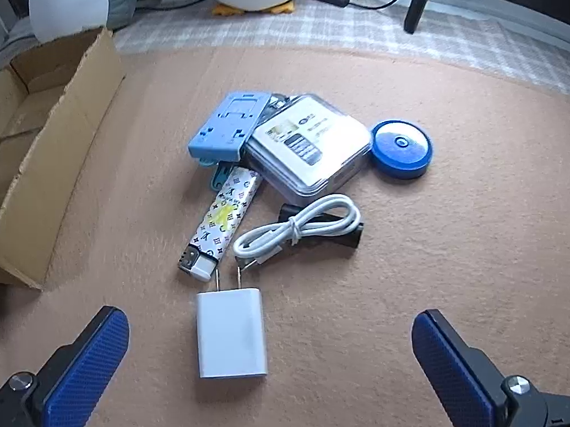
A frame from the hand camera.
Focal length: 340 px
Operator: From the camera's view, which way should the white charger located at (x=232, y=340) be slid if it is meant to get closer to the blue disc located at (x=402, y=148) sideways: right or left?
1) left 2) right
Robot: 2
Operator: If a tape measure were stretched from the blue disc located at (x=402, y=148) to the white charger located at (x=232, y=340), which way would it unroll in the image, right or left?
1) left 2) right
Robot: 1
